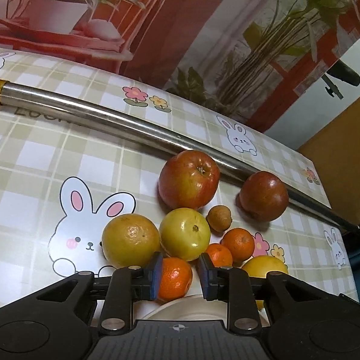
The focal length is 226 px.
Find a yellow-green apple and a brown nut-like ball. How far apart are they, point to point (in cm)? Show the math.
Yellow-green apple: pixel (184, 233), depth ~ 18.3 cm
Brown nut-like ball: pixel (219, 217), depth ~ 23.7 cm
Offset in the image plane ~ 3.9 cm
Depth offset = 23.7 - 18.3 = 5.4 cm
Distance = sqrt(offset in the image plane**2 + depth offset**2) = sqrt(3.9**2 + 5.4**2) = 6.7 cm
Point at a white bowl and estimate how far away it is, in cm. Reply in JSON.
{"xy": [184, 307], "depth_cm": 16.5}
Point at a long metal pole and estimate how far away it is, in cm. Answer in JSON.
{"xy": [111, 120], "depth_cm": 22.5}
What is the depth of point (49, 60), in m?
0.258
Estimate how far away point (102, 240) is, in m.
0.166
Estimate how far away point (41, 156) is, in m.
0.186
